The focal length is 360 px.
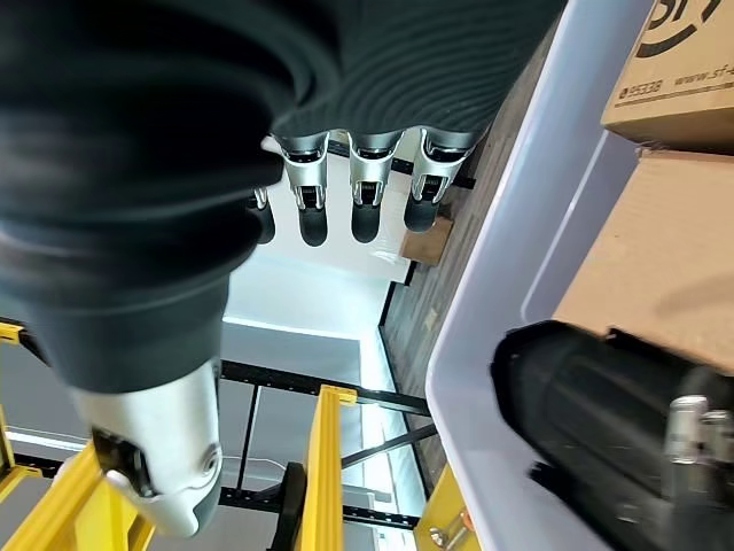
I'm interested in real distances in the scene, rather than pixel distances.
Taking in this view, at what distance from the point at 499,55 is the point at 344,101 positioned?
31 millimetres

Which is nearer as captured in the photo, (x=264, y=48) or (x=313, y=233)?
(x=264, y=48)

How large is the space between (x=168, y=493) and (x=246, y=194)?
0.059 meters

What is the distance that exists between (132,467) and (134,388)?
1.8 cm

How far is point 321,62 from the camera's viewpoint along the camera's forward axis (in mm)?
60

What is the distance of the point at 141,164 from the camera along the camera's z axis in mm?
48

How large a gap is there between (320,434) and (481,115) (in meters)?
0.765

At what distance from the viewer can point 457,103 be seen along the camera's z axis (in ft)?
0.262

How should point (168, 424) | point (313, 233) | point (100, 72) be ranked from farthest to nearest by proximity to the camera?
point (313, 233) > point (168, 424) > point (100, 72)

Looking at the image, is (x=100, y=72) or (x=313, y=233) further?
(x=313, y=233)

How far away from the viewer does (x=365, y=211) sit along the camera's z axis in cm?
19.4

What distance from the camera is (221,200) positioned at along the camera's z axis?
58mm

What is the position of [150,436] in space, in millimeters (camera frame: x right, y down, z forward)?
(-36, 26, 66)

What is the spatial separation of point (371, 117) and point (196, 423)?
7.3 cm

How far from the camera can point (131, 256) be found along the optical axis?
2.08 inches

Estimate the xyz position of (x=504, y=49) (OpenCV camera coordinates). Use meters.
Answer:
(0.029, -0.046, 0.069)

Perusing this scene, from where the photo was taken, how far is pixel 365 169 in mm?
163

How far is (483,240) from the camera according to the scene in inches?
15.13

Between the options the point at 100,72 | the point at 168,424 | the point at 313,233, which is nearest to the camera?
the point at 100,72

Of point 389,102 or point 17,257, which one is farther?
point 389,102

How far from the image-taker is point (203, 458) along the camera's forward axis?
0.243 feet

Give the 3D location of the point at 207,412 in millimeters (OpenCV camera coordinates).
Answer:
(-28, 24, 72)
